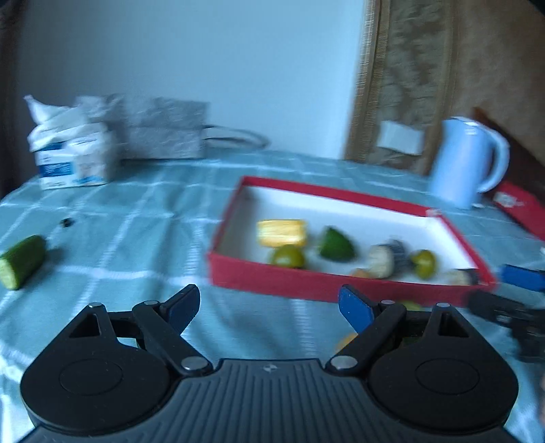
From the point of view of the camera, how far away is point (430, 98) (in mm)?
691

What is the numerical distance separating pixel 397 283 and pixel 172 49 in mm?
802

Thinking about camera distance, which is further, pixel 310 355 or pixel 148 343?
pixel 310 355

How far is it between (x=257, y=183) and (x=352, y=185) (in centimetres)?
23.5

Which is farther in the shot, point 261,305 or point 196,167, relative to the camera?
point 196,167

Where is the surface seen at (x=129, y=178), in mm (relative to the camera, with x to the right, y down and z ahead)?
(-235, -82, 377)

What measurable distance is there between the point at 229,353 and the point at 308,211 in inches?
9.28

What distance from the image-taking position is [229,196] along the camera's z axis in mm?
364

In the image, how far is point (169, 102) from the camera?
16.65 inches

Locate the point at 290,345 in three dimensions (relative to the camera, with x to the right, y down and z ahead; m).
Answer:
(0.014, 0.083, 0.165)

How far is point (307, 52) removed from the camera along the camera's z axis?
642mm

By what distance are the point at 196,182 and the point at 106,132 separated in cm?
18.1

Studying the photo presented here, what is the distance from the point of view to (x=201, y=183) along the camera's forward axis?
1.281ft

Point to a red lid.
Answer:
(518, 206)

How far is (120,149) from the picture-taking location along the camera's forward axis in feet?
1.356

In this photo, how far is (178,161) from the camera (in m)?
0.466

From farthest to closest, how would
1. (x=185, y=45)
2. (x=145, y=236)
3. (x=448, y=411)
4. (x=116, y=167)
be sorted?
(x=185, y=45)
(x=116, y=167)
(x=145, y=236)
(x=448, y=411)

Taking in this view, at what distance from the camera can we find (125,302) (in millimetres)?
171
